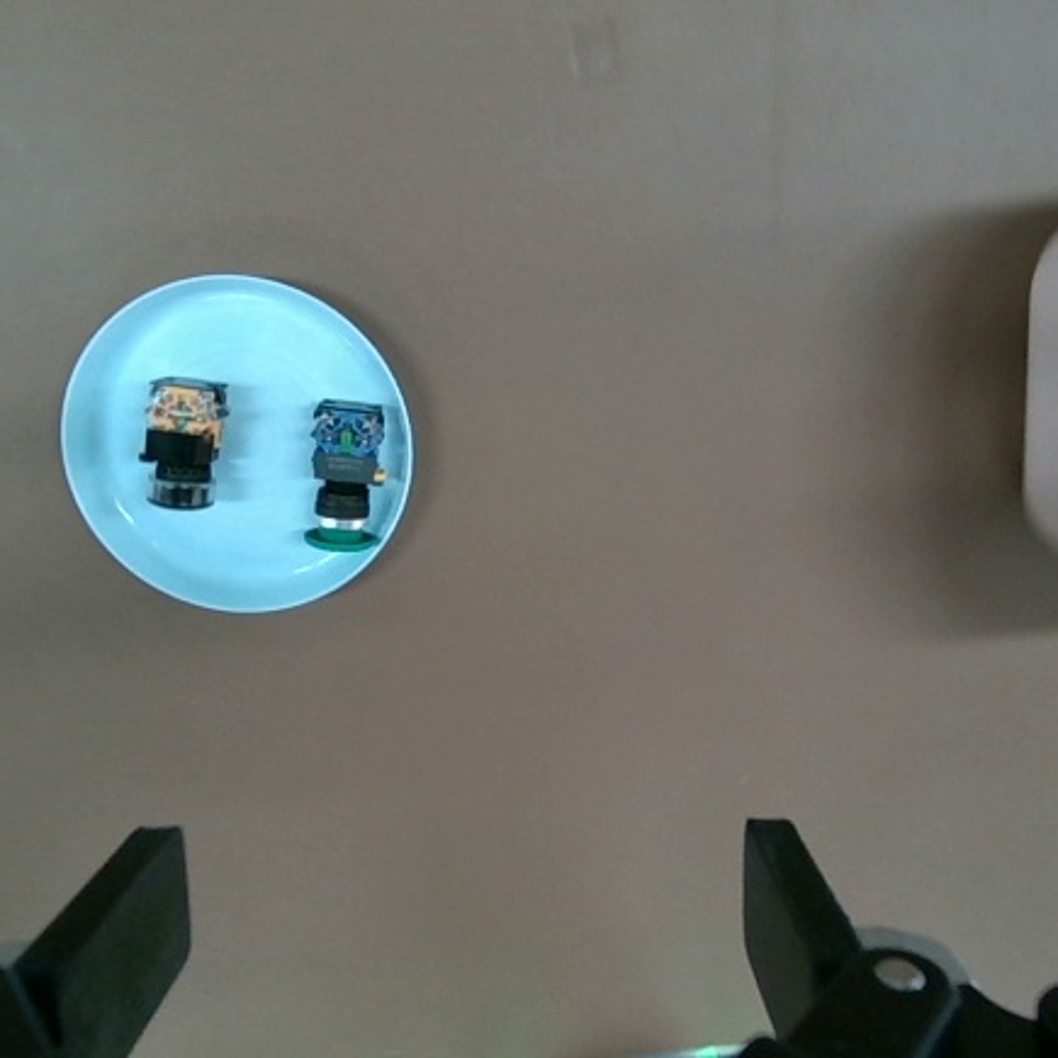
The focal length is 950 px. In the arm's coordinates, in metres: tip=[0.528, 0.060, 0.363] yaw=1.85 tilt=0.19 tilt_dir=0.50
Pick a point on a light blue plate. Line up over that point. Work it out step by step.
Light blue plate: at (266, 339)
Where the gripper would land: (482, 415)
Offset right in the picture ≈ -0.114 m
Offset up in the picture ≈ 0.045 m
Picture right, in the arm's axes = (cos(yaw), sin(yaw)) = (cos(1.85), sin(1.85)) = (-0.276, 0.961)
Picture up, in the arm's axes = (-sin(yaw), cos(yaw)) = (-0.961, -0.276)
Move = offset right × picture right + offset up × picture up = -0.114 × (-0.276, 0.961) + 0.045 × (-0.961, -0.276) = (-0.012, -0.122) m
Goal = tip + move = (0.528, 0.060) + (-0.012, -0.122) = (0.516, -0.062) m
Distance to move = √((-0.012)² + (-0.122)²) = 0.123 m
Lined up before the move (within 0.02 m)? 0.123 ≥ 0.02, so no
